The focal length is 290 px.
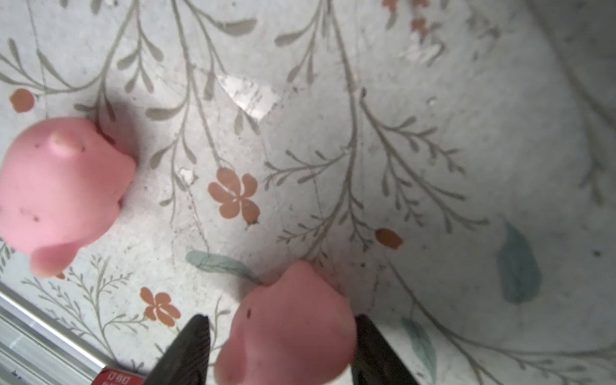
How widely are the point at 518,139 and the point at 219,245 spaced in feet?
0.299

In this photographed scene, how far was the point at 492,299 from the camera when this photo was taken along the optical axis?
0.095m

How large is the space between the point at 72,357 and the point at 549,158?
8.36 inches

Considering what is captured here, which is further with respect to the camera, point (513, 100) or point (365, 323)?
point (365, 323)

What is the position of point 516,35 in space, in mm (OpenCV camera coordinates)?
(45, -32, 65)

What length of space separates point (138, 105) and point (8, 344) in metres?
0.167

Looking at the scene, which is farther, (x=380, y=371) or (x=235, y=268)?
(x=235, y=268)

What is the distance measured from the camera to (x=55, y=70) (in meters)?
0.080

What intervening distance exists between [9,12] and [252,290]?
113 millimetres

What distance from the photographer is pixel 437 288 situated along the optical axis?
0.096 m

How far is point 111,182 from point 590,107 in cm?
12.2

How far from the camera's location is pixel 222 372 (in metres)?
0.081

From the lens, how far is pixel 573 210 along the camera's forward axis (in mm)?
80

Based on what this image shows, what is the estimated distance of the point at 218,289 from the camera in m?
0.109

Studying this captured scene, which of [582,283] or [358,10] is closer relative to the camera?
[358,10]

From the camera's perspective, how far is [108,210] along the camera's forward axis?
0.279ft

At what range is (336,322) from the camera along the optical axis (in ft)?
0.275

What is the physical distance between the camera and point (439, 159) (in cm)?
7.8

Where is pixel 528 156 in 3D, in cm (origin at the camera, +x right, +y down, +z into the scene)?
(5.3, -0.9, 7.6)

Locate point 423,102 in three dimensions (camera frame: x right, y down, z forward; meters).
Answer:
(0.028, -0.021, 0.073)

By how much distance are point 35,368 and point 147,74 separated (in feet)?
0.599
